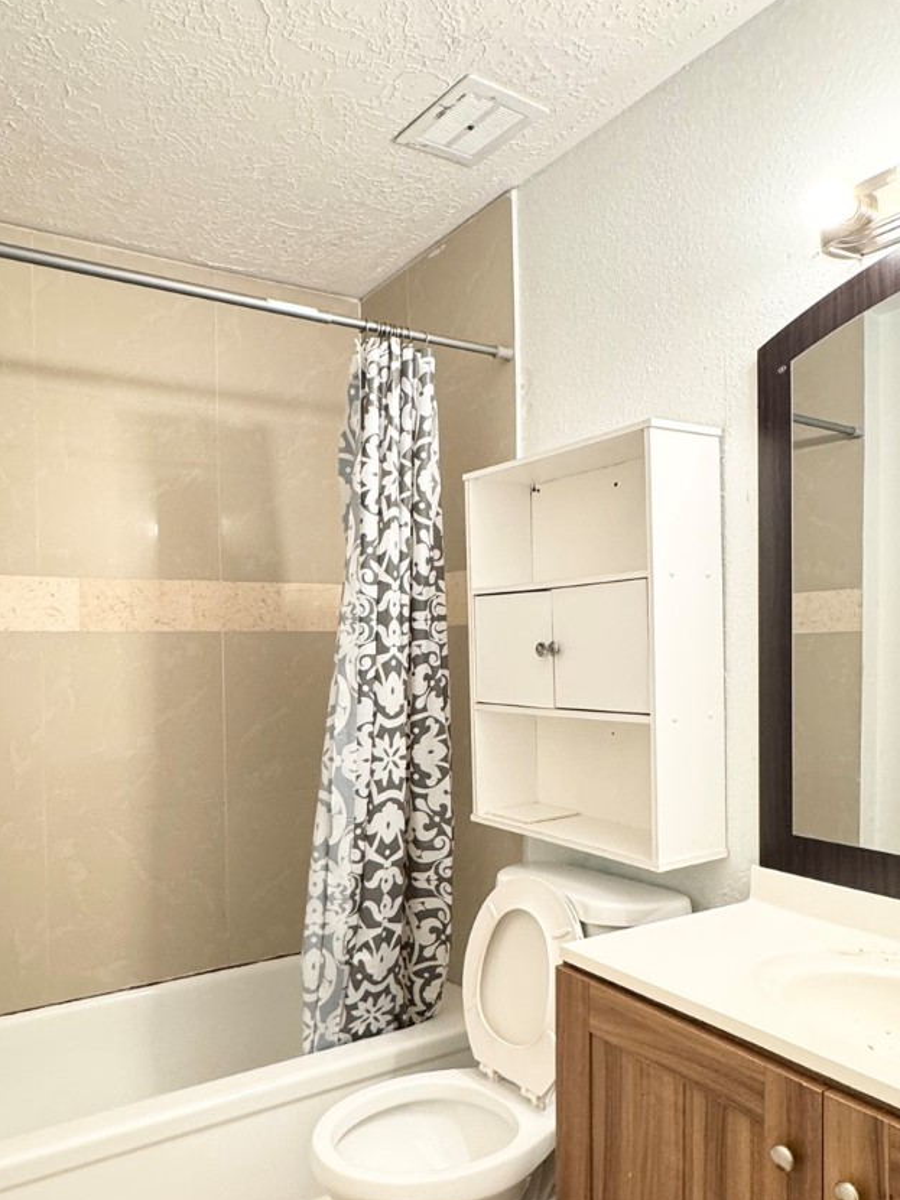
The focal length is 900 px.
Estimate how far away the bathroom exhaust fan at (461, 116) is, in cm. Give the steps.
Opposite edges: (393, 139), (548, 112)
True size ≈ 34.1 cm
Size in pixels = √((548 − 393)² + (139 − 112)²) = 157 px
Depth = focal length × true size / size in pixels = 900 × 34.1 / 157 = 195.5 cm
